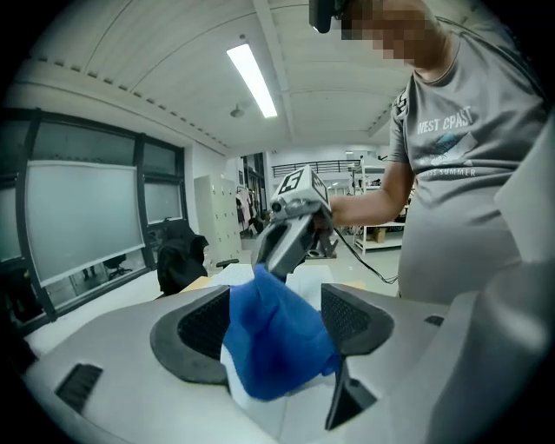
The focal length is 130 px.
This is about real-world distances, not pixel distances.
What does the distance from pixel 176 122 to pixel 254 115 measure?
4.712ft

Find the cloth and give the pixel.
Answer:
(277,339)

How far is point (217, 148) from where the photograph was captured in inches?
115.25

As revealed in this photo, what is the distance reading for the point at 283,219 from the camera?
0.670ft

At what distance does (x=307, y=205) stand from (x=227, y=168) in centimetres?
394.0

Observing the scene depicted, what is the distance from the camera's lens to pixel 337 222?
0.27m

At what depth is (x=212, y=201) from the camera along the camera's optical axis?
2.25 m

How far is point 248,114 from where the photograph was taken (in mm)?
2038

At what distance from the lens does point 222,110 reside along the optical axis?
1.82 m

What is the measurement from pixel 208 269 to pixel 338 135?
423.9cm

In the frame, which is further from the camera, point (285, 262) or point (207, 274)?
point (207, 274)

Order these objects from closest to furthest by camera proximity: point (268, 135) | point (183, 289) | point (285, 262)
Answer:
1. point (285, 262)
2. point (183, 289)
3. point (268, 135)

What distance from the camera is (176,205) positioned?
2245 mm

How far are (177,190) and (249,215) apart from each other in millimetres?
2144

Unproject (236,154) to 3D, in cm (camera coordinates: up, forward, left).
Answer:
(189.9, 334.6, 114.1)

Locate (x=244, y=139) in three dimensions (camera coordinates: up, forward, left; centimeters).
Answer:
(214.7, 302.8, 85.7)

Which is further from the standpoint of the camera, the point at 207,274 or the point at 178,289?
the point at 207,274

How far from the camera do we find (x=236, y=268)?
1.206ft
